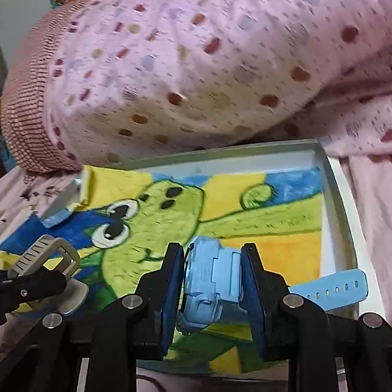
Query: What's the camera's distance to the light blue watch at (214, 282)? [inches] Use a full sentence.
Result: The depth of the light blue watch at (214, 282) is 4.3 inches.
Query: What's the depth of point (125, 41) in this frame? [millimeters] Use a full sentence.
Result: Looking through the camera, point (125, 41) is about 302 millimeters away.
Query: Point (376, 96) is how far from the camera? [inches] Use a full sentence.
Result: The z-distance from the camera to point (376, 96) is 9.8 inches.
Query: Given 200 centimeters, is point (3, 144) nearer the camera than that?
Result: Yes.
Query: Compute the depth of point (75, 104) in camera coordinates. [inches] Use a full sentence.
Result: Point (75, 104) has a depth from the camera of 12.8 inches.
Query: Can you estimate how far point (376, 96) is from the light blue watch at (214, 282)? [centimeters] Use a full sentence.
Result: The estimated distance from point (376, 96) to the light blue watch at (214, 282) is 29.6 centimeters.
